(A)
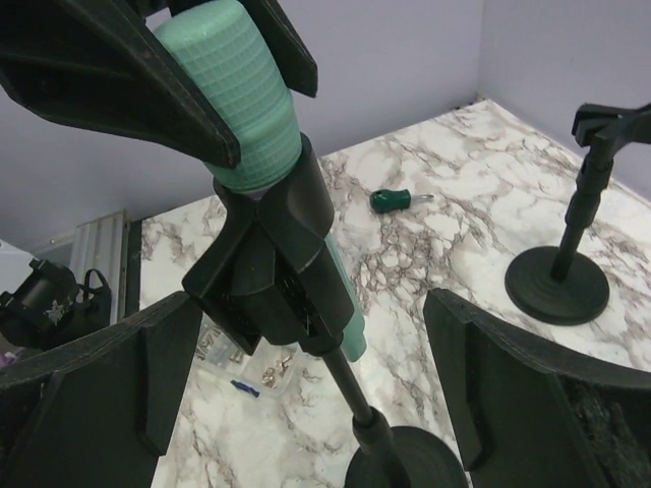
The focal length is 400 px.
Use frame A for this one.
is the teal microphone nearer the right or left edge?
left
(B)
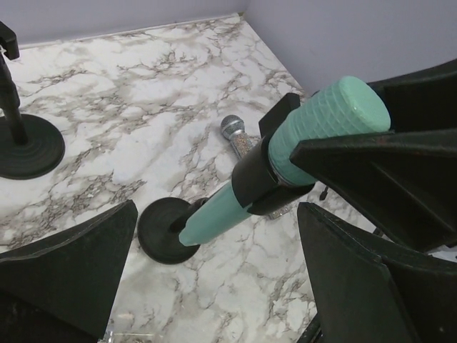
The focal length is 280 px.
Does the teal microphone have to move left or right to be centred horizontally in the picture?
left
